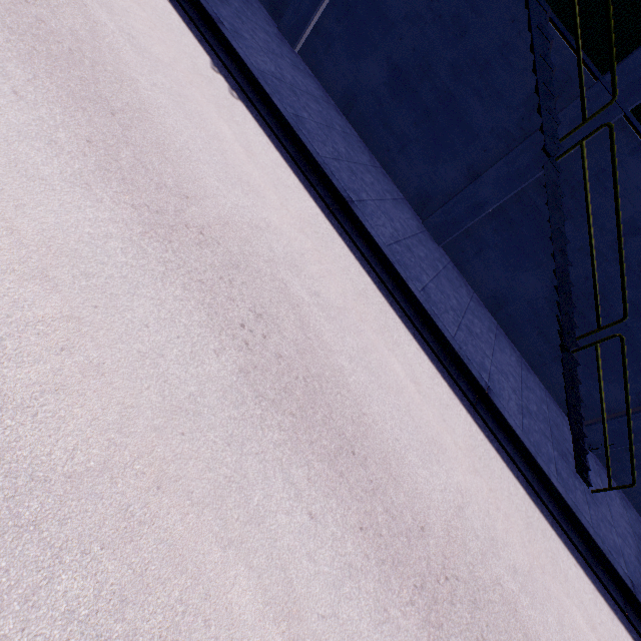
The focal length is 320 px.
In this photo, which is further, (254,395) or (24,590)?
(254,395)

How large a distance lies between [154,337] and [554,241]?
7.73 meters

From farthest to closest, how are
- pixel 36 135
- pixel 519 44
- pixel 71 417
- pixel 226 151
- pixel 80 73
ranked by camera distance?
pixel 519 44, pixel 226 151, pixel 80 73, pixel 36 135, pixel 71 417

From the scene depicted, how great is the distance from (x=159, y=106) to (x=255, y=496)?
5254 millimetres

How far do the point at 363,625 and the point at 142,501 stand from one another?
2220mm

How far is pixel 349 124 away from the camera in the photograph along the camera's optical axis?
10438 millimetres

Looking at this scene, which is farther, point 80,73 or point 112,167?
point 80,73

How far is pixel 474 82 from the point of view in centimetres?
864

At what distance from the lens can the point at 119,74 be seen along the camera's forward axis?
172 inches

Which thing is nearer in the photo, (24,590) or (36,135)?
(24,590)

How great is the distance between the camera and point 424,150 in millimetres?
9742

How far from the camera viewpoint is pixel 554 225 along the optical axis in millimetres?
6684

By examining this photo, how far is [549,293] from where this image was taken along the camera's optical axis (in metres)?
9.34

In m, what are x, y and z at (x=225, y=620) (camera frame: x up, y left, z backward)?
(-2.06, 0.65, -2.20)

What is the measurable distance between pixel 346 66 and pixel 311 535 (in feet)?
40.2

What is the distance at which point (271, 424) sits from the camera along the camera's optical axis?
3213mm

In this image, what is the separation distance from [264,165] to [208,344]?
402 centimetres

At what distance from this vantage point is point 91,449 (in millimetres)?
2180

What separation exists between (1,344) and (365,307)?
457 centimetres

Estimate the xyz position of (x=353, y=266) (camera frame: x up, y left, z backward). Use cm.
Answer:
(103, -62, -613)

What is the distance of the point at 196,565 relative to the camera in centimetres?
224

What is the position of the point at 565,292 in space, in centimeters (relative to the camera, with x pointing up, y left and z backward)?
(59, -527, -690)

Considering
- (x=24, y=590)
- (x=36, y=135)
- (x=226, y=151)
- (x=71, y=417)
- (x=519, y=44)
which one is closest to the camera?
(x=24, y=590)
